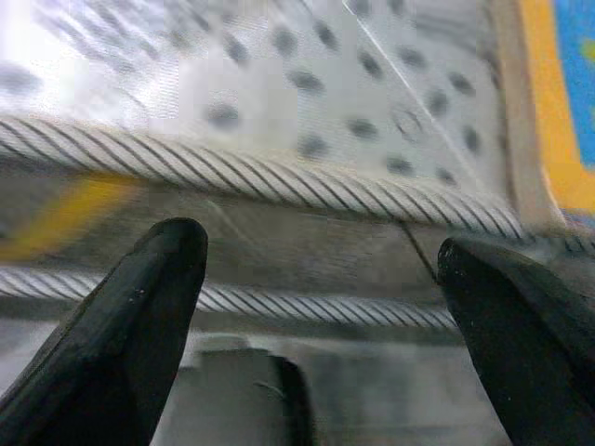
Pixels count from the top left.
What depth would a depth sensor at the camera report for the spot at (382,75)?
11.9 centimeters
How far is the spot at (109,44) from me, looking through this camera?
10.3 centimeters
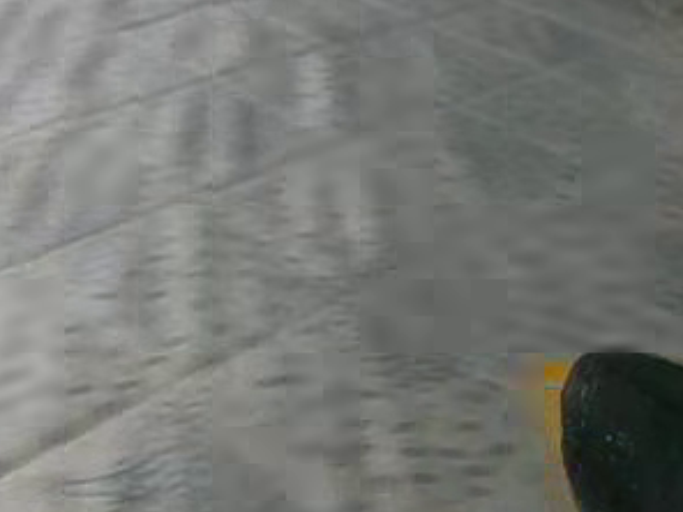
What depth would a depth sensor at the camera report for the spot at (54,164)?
46.3 centimeters
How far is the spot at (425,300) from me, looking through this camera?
40.9 centimeters
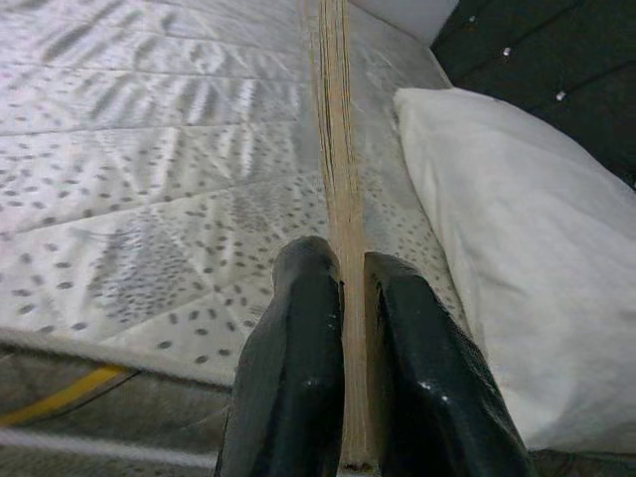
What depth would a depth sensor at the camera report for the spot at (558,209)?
45.3 centimeters
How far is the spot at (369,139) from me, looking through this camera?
68.2 centimeters
